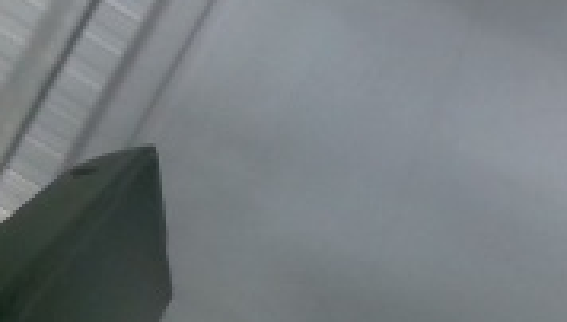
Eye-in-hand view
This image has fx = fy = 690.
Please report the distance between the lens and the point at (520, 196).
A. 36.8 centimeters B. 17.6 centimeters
B.
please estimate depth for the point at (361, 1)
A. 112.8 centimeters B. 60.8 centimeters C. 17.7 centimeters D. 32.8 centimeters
C.
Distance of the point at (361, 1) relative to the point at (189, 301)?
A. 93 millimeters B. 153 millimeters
A.
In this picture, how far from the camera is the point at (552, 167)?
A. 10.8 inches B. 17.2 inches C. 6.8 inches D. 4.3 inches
C.
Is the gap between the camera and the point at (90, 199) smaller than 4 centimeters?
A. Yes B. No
B.
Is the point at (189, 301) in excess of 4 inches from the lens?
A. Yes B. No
A.
